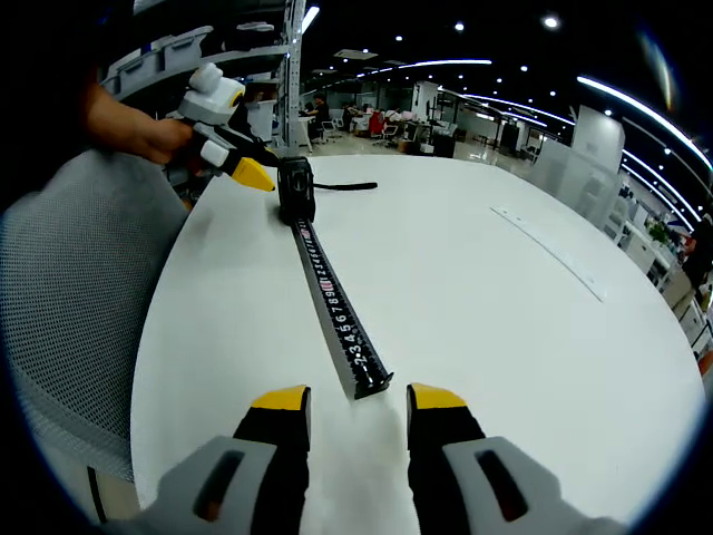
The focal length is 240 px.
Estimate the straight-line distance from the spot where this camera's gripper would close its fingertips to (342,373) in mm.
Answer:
36

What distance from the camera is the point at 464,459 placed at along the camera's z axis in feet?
0.158

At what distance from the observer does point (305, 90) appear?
4.587m

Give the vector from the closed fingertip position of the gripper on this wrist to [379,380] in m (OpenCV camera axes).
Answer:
(0.007, 0.005, 0.014)

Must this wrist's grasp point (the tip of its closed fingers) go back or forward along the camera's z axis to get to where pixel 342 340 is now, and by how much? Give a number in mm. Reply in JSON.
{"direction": "forward", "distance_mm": 39}

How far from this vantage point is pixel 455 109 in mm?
4705

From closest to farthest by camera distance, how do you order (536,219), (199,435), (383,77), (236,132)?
(199,435) → (236,132) → (536,219) → (383,77)

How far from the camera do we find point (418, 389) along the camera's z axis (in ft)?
0.316

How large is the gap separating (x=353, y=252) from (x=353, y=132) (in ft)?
19.564

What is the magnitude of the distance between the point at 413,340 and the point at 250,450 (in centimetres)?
15.2

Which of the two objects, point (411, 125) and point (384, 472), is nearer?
point (384, 472)

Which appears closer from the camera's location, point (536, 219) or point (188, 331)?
point (188, 331)

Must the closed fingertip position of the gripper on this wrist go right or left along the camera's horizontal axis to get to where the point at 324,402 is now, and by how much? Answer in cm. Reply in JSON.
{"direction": "left", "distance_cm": 2.9}

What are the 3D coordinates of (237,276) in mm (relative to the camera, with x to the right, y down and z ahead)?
(-131, 2, 225)

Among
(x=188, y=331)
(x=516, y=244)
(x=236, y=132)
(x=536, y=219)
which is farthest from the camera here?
(x=536, y=219)

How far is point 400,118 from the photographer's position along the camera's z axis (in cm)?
430.1

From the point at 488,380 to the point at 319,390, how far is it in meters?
0.129

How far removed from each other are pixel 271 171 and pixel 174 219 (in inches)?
11.59

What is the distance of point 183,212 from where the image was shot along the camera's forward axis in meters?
0.334

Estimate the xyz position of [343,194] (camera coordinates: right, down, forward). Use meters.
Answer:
(-0.033, -0.145, 0.405)

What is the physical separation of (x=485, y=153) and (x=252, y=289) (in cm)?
604.9

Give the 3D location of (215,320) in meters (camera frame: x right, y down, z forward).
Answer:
(-0.131, 0.040, 0.180)

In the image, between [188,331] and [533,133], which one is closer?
[188,331]

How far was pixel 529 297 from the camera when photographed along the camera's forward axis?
230 millimetres

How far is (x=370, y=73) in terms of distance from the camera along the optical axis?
4623 mm

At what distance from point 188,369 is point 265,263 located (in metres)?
0.140

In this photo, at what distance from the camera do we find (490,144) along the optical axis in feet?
15.794
